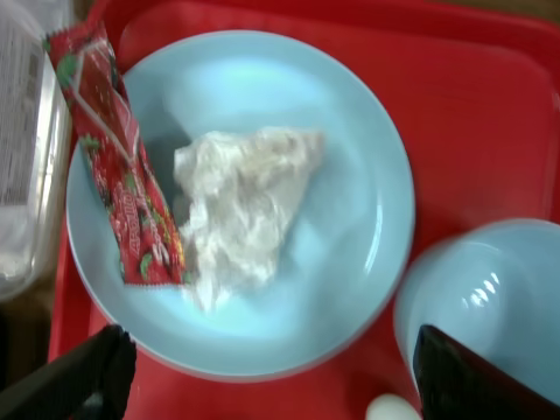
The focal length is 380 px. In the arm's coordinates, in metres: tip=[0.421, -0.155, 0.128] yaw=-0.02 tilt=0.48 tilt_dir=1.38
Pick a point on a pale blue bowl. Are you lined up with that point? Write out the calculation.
Pale blue bowl: at (513, 286)
Going straight down, the gripper lands at: (255, 276)
Offset right in the image ≈ 0.161 m
Offset up in the image ≈ -0.009 m
Image right, in the arm's axes = (cos(yaw), sin(yaw)) = (cos(-0.02), sin(-0.02)) = (1.000, -0.020)
Image up, in the arm's axes = (-sin(yaw), cos(yaw)) = (0.020, 1.000)
Move = offset right × image right + offset up × image up = 0.161 × (1.000, -0.020) + (-0.009) × (0.020, 1.000) = (0.161, -0.012) m
Goal = tip + move = (0.421, -0.155) + (0.161, -0.012) = (0.582, -0.167) m
Length of the move = √(0.161² + (-0.012)²) = 0.161 m
Lined up (within 0.02 m)? 0.161 ≥ 0.02, so no
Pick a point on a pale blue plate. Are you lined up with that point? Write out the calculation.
Pale blue plate: at (239, 81)
Going straight down, the gripper lands at: (255, 276)
Offset right in the image ≈ -0.010 m
Offset up in the image ≈ 0.110 m
Image right, in the arm's axes = (cos(yaw), sin(yaw)) = (cos(-0.02), sin(-0.02)) = (1.000, -0.020)
Image up, in the arm's axes = (-sin(yaw), cos(yaw)) = (0.020, 1.000)
Move = offset right × image right + offset up × image up = -0.010 × (1.000, -0.020) + 0.110 × (0.020, 1.000) = (-0.008, 0.110) m
Goal = tip + move = (0.421, -0.155) + (-0.008, 0.110) = (0.413, -0.045) m
Length of the move = √((-0.008)² + 0.110²) = 0.110 m
Lined up (within 0.02 m)? 0.110 ≥ 0.02, so no
